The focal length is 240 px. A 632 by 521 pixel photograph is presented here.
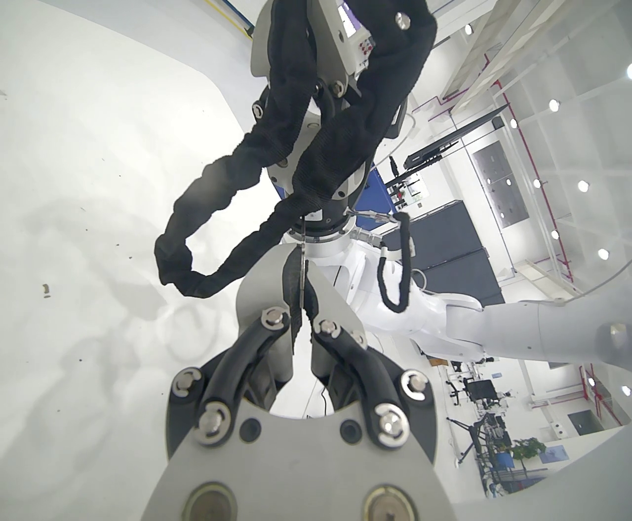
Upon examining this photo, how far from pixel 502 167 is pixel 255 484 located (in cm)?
708.2

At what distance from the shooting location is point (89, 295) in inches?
8.00

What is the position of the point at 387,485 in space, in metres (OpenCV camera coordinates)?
(0.019, 0.048, 0.048)

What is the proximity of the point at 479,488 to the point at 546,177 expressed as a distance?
20.270 feet

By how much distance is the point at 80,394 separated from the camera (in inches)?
6.72

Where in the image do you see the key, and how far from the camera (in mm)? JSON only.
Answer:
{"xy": [301, 295], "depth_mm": 118}

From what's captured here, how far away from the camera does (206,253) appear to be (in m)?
0.340

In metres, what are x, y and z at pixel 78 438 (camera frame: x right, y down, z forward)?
(-0.166, 0.129, 0.157)

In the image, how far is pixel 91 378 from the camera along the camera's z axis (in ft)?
0.595

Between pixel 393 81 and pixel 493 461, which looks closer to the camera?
pixel 393 81

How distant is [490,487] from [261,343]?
20.652 ft

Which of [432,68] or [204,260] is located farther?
[432,68]

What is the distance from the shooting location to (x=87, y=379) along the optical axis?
0.585ft

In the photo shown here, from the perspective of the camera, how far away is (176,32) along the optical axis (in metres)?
1.728

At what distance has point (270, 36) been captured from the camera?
109mm

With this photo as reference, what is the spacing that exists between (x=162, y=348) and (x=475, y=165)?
687.1 cm

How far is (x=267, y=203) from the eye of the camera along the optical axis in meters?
0.554

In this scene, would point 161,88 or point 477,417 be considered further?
point 477,417
